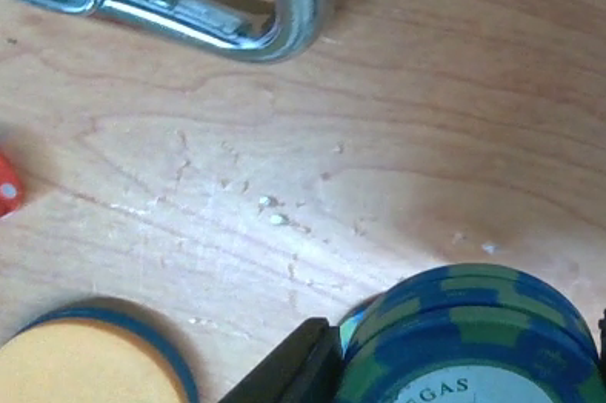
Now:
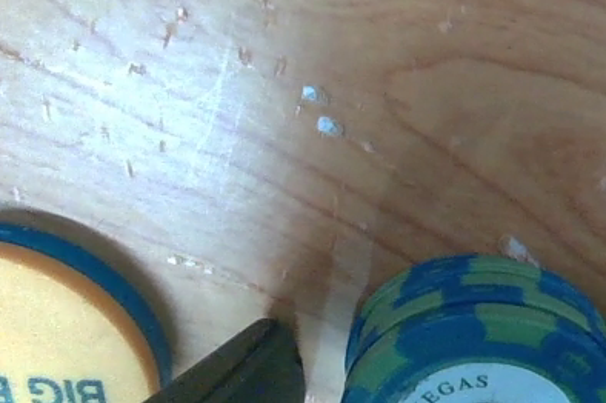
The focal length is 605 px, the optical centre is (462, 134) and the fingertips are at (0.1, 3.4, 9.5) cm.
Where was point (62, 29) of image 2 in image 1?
[118, 181]
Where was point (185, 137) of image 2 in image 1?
[193, 238]
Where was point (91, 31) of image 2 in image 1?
[134, 180]
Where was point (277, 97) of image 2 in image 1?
[246, 206]
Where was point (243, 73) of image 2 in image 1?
[224, 193]
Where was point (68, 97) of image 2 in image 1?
[123, 221]
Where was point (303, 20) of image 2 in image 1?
[254, 158]
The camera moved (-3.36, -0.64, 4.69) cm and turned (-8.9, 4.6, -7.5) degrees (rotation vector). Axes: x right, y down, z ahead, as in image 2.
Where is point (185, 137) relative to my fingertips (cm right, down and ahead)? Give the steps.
Match in image 1: (193, 238)
Lens distortion: small
Without the rotation = (193, 238) rotated by (8.9, -4.6, 7.5) degrees = (130, 105)
Parallax in x = 130 - 185 = -55 px
Pixels from centre = 130 - 462 = -332 px
Depth = (focal length * move right - pixels from centre * move ahead) / parallax = (605 * (-3.36) - (-332) * 4.69) / (-55) = (-2032.8 - (-1557.08)) / (-55) = -475.72 / (-55) = 8.6 cm
Right of the camera = (x - centre x) * depth / focal length = (185 - 462) * 8.6 / 605 = -3.9 cm
Down from the camera = (y - centre y) * depth / focal length = (137 - 134) * 8.6 / 605 = 0.0 cm
From the fingertips = (right, down, depth) - fingertips = (-3.9, 0.0, 8.6) - (0.1, 3.4, 9.5) = (-4.0, -3.4, -0.9) cm
Between the fingers? no
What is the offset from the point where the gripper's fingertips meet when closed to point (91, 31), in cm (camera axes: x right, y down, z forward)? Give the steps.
Match in image 1: (134, 180)
Lens distortion: small, but the shift is too small to rely on once the turn is undone
Estimated depth ~ 7.9 cm
Right of the camera = (x - centre x) * depth / focal length = (91 - 462) * 7.9 / 605 = -4.8 cm
Down from the camera = (y - centre y) * depth / focal length = (31 - 134) * 7.9 / 605 = -1.3 cm
From the fingertips = (right, down, depth) - fingertips = (-4.8, -1.3, 7.9) - (0.1, 3.4, 9.5) = (-4.9, -4.7, -1.6) cm
Between the fingers? no
